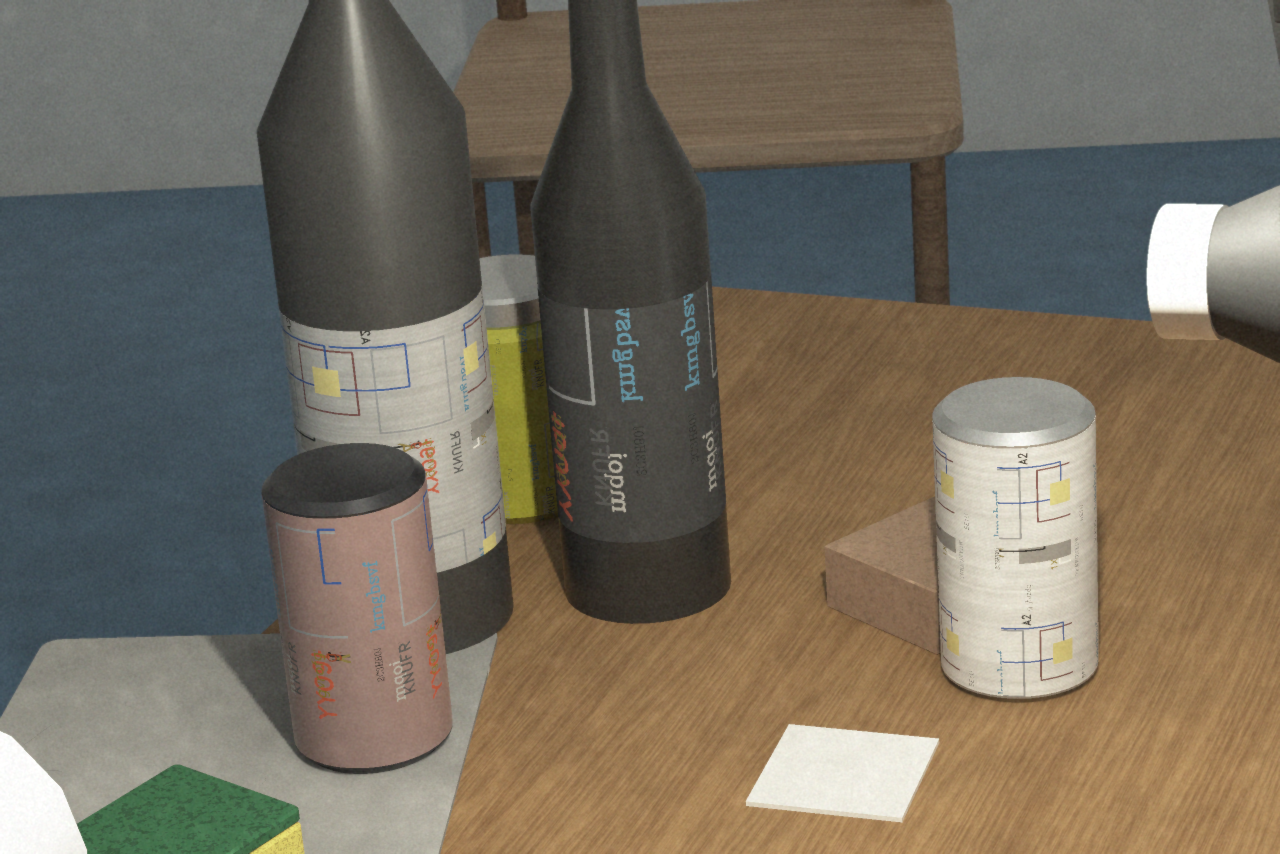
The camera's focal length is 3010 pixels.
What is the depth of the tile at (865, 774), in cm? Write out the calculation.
Physical size: about 6.3 cm
Opposite edges: (766, 764), (921, 780)
Size in the image = sqrt((921 - 766)^2 + (780 - 764)^2) = 156 px
Distance from the camera = focal length * physical size / size in the image = 3010 * 6.3 / 156 = 121.6 cm
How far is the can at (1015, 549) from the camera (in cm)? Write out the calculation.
Physical size: about 13.4 cm
Opposite edges: (1013, 377), (1018, 702)
Size in the image = sqrt((1018 - 1013)^2 + (702 - 377)^2) = 325 px
Distance from the camera = focal length * physical size / size in the image = 3010 * 13.4 / 325 = 124.1 cm
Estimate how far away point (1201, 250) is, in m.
0.656
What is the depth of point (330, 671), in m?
1.208
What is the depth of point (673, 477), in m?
1.315
